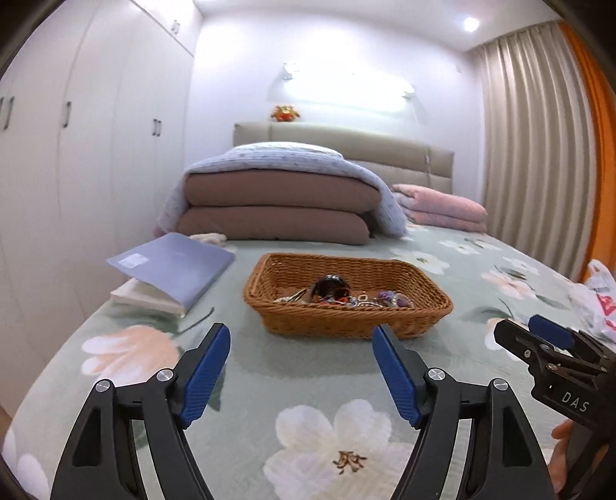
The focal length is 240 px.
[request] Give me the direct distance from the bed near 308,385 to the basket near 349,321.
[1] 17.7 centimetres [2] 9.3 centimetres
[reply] [2]
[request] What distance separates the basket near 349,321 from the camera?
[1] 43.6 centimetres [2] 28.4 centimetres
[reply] [2]
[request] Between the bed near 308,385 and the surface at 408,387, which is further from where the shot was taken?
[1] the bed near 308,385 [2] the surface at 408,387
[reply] [1]
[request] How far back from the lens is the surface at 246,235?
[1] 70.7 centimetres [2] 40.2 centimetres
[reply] [1]
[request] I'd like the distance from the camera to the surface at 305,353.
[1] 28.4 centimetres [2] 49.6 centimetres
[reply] [1]
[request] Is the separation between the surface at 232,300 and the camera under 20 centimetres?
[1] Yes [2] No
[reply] [2]
